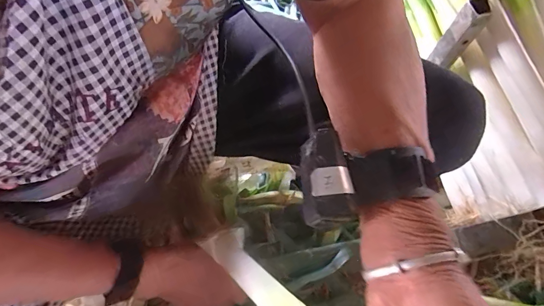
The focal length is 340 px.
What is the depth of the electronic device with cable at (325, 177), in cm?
24.2
